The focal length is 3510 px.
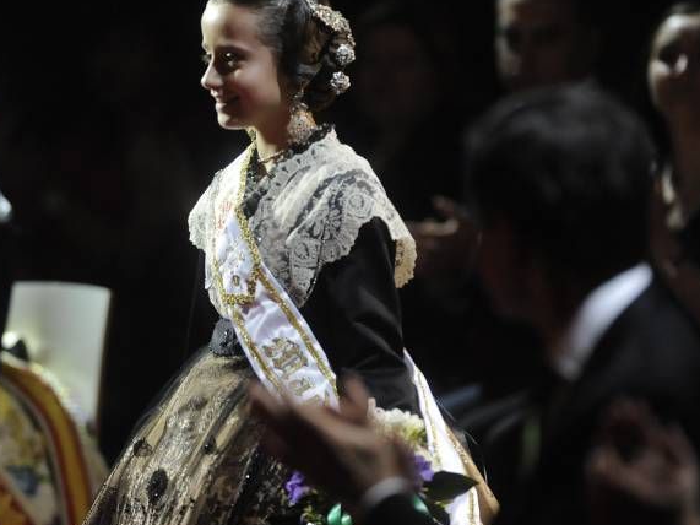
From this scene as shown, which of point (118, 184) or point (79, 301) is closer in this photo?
point (79, 301)

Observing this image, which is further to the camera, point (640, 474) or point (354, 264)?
point (354, 264)

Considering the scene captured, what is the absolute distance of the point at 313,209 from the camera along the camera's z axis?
616 cm

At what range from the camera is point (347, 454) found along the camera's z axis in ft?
13.2

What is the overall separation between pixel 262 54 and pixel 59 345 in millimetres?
3356

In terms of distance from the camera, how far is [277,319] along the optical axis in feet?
19.9

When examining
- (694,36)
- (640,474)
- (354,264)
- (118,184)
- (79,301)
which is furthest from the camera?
(118,184)

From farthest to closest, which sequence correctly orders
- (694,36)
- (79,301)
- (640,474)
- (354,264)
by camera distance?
(79,301), (694,36), (354,264), (640,474)

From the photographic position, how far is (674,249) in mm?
7070

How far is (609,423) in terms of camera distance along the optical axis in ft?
11.5

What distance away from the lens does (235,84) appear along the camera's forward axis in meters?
6.25

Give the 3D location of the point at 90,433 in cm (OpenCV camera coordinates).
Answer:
(-66, 44, 897)

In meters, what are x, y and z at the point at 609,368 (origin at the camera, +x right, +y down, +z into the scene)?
(0.27, 0.11, 3.65)

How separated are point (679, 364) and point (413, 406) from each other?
7.22ft

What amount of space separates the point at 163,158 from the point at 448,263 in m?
2.70

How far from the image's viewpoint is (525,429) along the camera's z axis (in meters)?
3.96

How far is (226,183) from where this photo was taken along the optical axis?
6553 millimetres

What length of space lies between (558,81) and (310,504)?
9.87 ft

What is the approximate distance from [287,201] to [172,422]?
1.46ft

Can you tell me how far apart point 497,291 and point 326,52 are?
254cm

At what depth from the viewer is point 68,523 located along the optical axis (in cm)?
854

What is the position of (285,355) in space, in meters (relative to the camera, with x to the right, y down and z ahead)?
(-0.11, 0.16, 6.01)
